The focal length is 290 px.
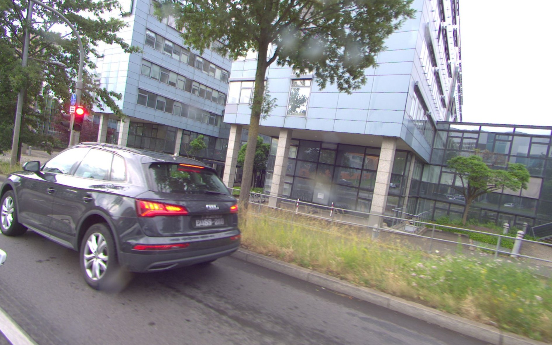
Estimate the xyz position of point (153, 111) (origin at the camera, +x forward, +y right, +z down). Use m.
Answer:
(36.04, -15.23, -7.27)

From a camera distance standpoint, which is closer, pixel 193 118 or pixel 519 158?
pixel 519 158

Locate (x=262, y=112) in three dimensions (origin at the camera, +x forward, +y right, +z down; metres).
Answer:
(6.96, -0.32, -1.38)

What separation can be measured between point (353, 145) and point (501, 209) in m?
14.7

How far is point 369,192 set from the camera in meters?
28.3

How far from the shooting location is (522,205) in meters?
24.8

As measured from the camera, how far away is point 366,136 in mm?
18484

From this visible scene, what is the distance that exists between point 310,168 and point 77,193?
77.2ft

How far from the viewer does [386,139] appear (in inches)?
680

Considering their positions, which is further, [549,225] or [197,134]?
[197,134]

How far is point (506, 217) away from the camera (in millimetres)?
25457

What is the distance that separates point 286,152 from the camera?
2132cm

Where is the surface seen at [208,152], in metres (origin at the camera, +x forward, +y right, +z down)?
(45.20, -10.53, -2.96)

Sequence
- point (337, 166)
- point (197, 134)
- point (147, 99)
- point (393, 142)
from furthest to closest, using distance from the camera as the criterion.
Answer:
point (197, 134)
point (147, 99)
point (337, 166)
point (393, 142)

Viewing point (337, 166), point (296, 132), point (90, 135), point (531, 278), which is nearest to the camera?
point (531, 278)

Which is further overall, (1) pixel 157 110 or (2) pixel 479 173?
(1) pixel 157 110

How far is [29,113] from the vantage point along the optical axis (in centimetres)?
1554

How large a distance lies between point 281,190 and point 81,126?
45.0 ft

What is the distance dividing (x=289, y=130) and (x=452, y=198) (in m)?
18.2

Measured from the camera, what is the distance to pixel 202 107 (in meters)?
42.2

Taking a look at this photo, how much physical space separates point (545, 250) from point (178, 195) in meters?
23.0

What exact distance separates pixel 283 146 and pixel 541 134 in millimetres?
22229

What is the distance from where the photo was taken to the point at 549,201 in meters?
23.9
